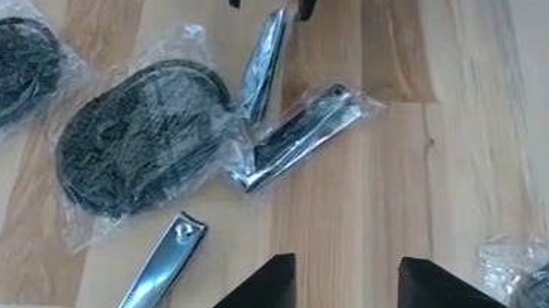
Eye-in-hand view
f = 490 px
The sideways correction needed to align the end effector with the bare metal clipper at x=144, y=291 is 3.2 inches to the left.
In the pointing direction, the distance still to close between the jaws and the bare metal clipper at x=144, y=291 is 3.5 inches.
The TCP, moving up or down in the tool frame to center on the bare metal clipper at x=144, y=291, needs to go 2.5 inches down.
